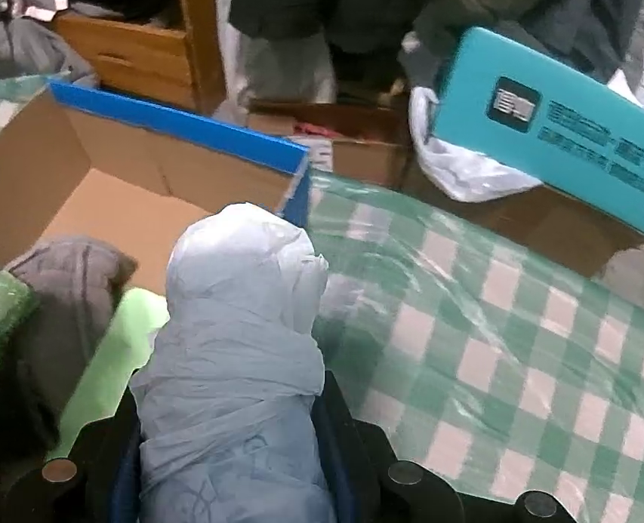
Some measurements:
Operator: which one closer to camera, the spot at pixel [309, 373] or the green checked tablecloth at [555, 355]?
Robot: spot at pixel [309, 373]
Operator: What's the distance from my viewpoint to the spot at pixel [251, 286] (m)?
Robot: 0.103
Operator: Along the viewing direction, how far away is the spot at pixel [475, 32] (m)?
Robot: 0.422
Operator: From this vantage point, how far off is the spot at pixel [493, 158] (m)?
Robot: 0.502
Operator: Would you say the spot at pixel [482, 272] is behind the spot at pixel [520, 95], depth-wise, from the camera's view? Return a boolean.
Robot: False
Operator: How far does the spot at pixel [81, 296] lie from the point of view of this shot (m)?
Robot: 0.287
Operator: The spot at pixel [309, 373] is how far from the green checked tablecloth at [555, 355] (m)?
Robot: 0.319
